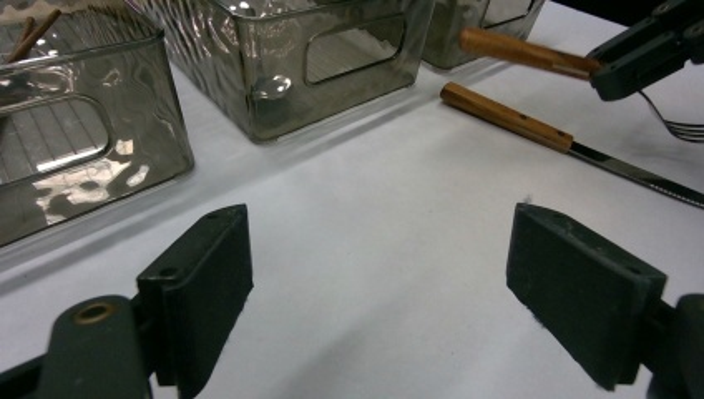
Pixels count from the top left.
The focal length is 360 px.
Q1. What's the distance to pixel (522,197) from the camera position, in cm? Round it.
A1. 22 cm

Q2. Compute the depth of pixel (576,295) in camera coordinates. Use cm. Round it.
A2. 8 cm

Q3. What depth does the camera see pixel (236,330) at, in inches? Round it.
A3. 6 in

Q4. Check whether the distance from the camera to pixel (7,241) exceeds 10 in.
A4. no

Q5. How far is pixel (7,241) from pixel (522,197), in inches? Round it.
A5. 10 in

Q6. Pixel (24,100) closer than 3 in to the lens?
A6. no

